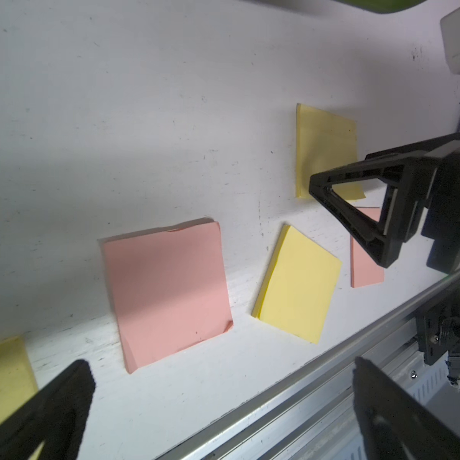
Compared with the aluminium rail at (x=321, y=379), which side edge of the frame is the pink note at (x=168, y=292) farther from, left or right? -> right
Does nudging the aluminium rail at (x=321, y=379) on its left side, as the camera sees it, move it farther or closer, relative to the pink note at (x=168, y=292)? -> farther
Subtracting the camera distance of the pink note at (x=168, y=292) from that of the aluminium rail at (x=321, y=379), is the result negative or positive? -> positive
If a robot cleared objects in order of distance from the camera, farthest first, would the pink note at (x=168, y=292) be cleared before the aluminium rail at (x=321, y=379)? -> no
